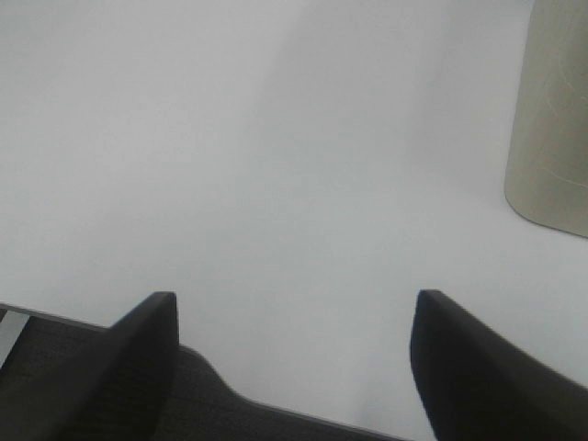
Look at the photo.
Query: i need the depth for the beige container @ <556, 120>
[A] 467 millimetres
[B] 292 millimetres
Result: B
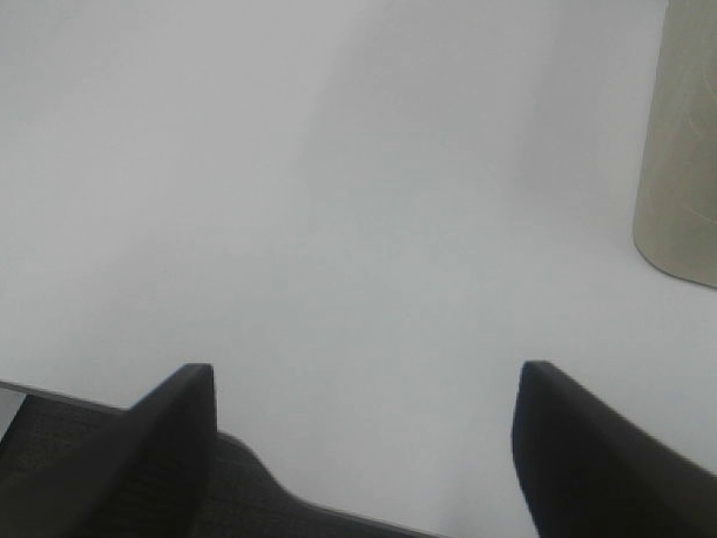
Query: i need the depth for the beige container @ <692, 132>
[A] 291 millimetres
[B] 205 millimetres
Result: A
